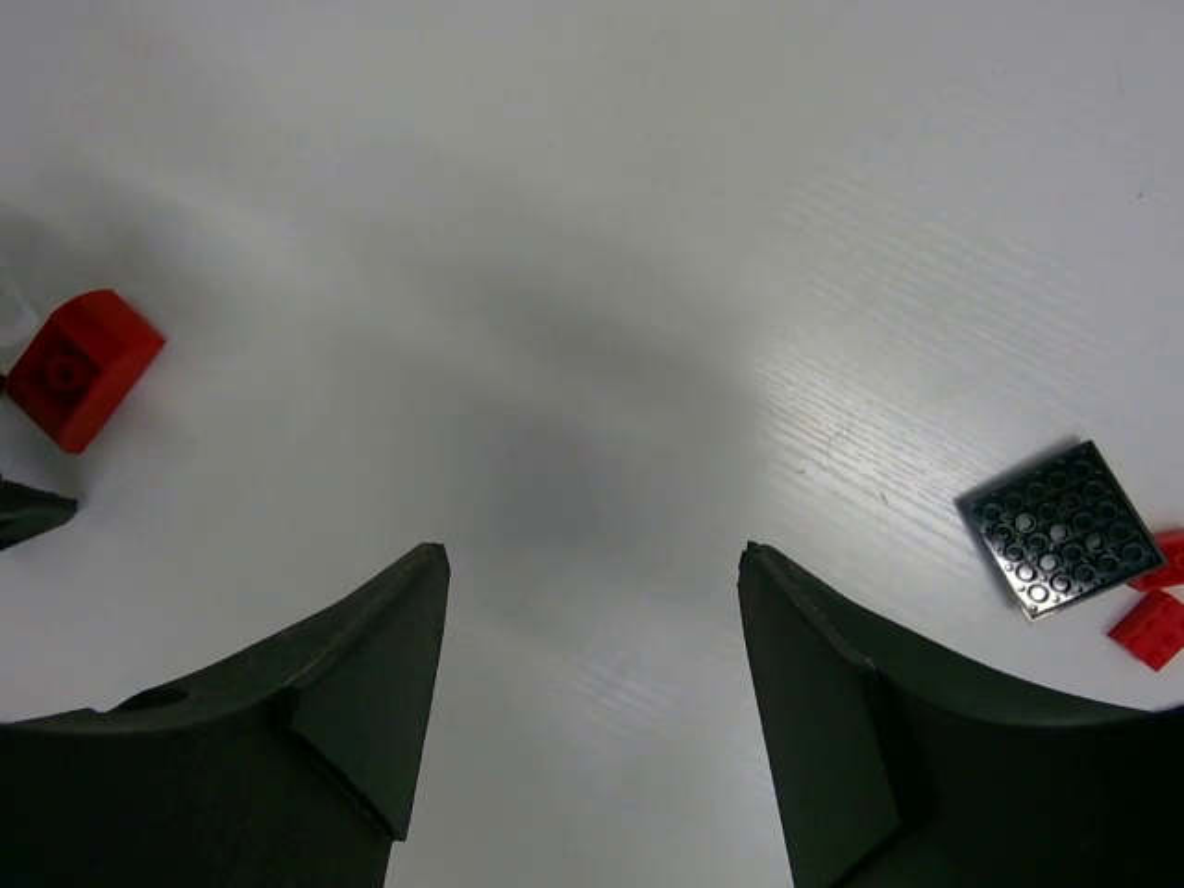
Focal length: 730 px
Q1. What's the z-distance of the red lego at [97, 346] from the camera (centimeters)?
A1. 27.7 cm from the camera.

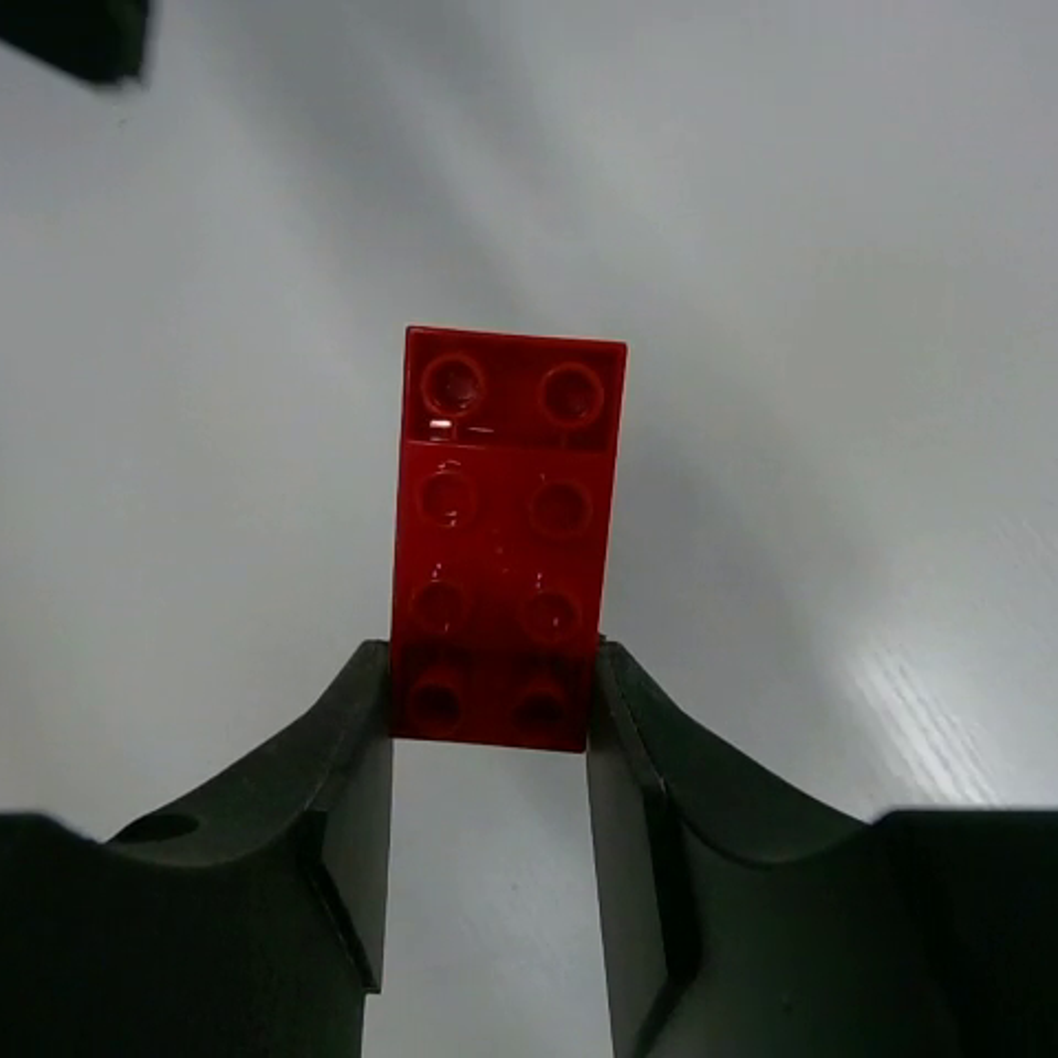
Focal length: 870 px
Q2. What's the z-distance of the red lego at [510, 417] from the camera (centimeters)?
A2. 12.6 cm from the camera.

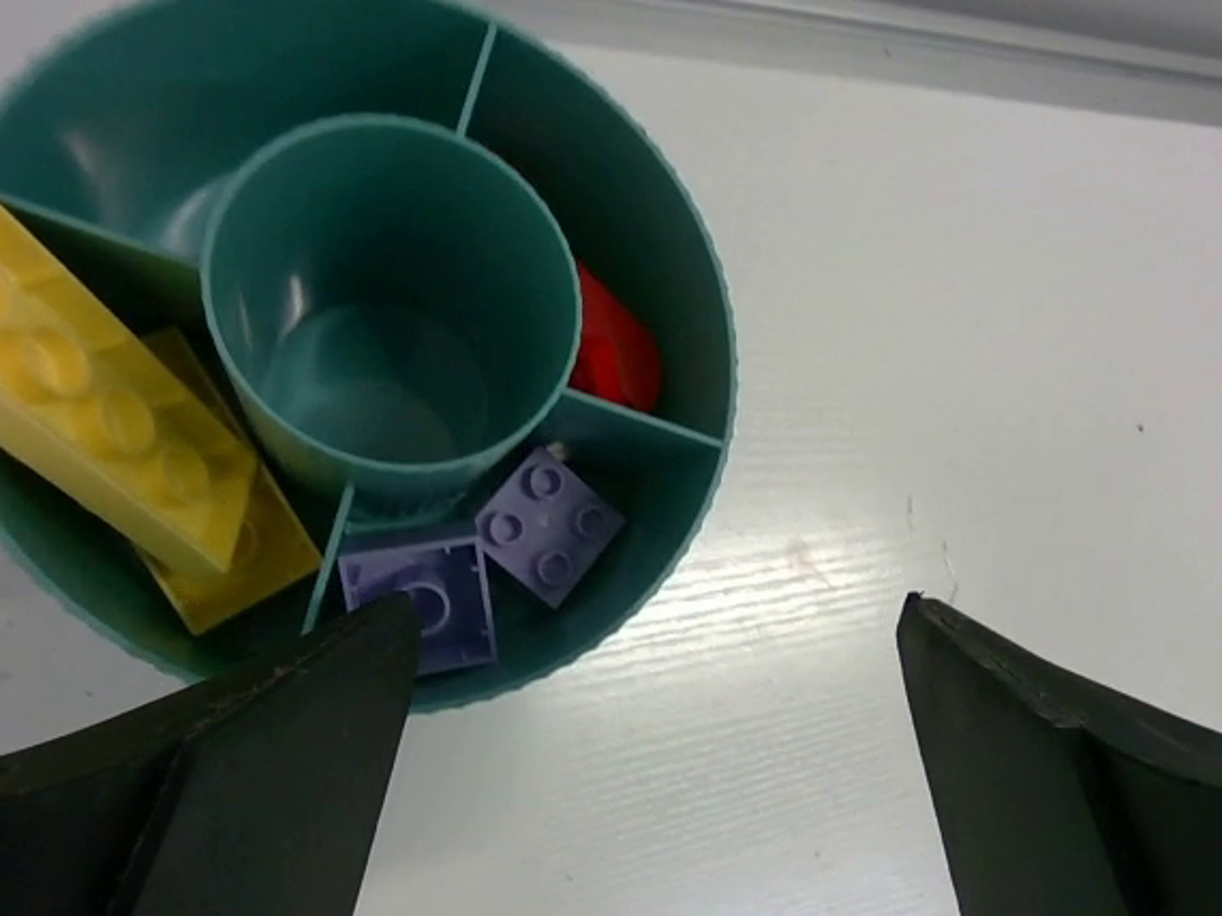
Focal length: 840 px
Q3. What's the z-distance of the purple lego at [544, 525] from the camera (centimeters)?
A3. 22.1 cm from the camera.

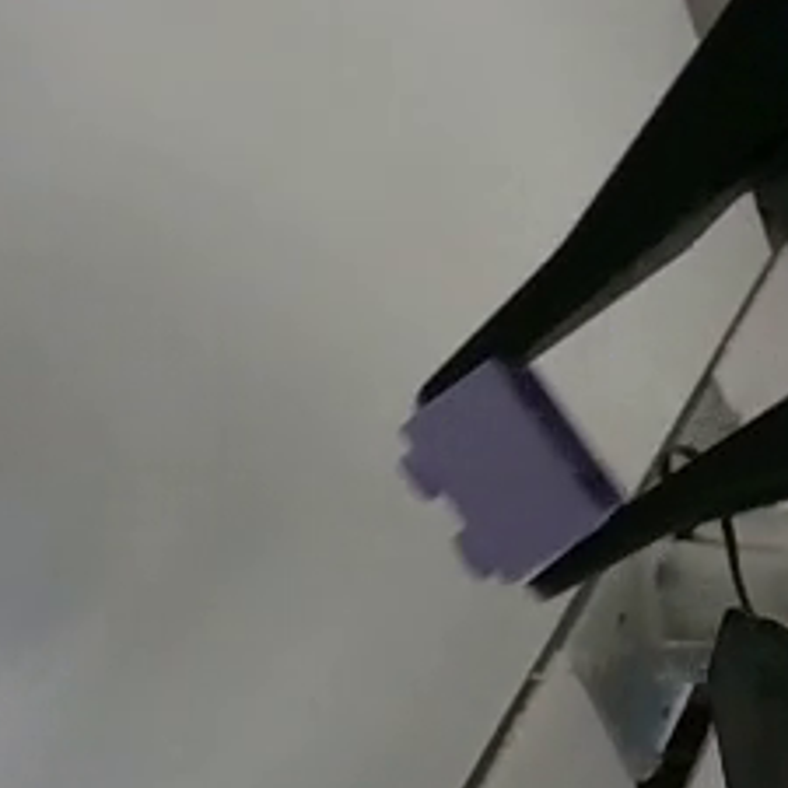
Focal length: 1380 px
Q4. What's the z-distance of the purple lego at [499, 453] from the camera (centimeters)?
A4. 22.3 cm from the camera.

